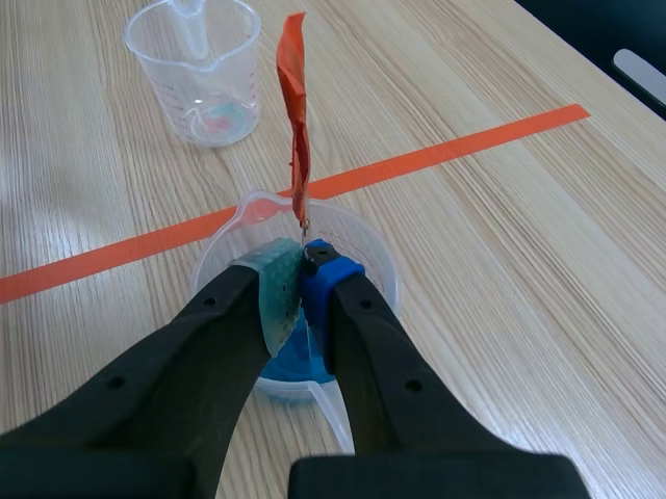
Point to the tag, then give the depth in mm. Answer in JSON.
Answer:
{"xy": [297, 104], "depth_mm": 110}

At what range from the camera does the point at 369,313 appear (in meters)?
0.09

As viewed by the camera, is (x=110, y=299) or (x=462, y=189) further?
(x=462, y=189)

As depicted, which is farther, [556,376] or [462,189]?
[462,189]

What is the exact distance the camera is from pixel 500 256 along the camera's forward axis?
0.29 meters

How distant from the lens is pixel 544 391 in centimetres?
24.4

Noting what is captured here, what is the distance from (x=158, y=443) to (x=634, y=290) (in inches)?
12.60

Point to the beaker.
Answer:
[366, 248]

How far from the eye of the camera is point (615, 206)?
1.056 feet

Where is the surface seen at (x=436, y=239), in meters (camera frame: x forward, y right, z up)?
(0.301, 0.071, 0.006)

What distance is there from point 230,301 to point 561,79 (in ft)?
1.46

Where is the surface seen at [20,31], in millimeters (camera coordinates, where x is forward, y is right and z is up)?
(426, -338, 229)

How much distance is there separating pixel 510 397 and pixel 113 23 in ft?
1.72

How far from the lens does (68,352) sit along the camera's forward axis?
0.25 metres

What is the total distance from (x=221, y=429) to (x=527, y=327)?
23.3 cm

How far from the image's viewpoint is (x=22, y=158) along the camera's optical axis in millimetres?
332

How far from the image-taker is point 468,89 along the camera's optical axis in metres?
0.40

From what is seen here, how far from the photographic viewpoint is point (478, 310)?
27.1 centimetres

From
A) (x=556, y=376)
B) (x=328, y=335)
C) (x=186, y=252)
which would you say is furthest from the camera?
(x=186, y=252)
